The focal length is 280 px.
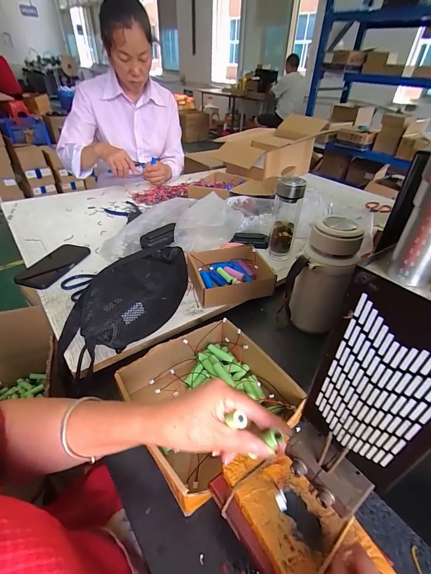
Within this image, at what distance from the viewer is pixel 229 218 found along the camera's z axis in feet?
2.444

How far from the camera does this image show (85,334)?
1.465 ft

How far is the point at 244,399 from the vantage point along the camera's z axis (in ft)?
0.838

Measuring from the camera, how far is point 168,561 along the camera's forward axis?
0.286 meters

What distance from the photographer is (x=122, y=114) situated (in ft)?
3.984

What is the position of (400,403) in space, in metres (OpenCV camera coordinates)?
(0.090, 0.056, 0.131)

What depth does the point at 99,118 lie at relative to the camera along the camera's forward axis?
3.862 feet

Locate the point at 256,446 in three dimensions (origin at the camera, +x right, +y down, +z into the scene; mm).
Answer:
(38, 145, 249)

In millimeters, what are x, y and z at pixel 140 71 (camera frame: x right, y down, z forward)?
(-278, -804, 1096)

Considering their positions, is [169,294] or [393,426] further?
[169,294]

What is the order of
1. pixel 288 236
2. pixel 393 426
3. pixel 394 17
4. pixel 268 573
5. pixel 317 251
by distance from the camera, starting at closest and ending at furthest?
pixel 393 426, pixel 268 573, pixel 317 251, pixel 288 236, pixel 394 17

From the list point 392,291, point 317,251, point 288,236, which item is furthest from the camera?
point 288,236

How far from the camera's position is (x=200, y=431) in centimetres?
24.3

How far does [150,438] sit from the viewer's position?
24.9 centimetres

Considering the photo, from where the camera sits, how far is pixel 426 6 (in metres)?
1.759

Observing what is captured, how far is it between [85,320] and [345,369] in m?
0.429

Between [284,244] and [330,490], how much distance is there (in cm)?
62.3

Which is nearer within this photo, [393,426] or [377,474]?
[393,426]

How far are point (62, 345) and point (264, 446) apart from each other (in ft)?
1.259

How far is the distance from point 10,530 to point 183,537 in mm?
197

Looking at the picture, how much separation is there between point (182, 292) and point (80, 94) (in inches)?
42.74

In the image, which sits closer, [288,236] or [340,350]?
[340,350]
